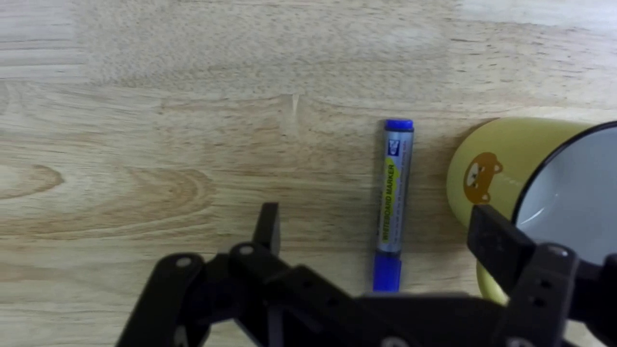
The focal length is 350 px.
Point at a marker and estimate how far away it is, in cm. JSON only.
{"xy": [397, 126], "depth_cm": 22.0}
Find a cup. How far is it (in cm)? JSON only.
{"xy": [534, 164], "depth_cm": 16.2}
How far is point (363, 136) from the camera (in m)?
0.236
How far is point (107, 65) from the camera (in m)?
0.214
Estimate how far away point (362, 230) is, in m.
0.253
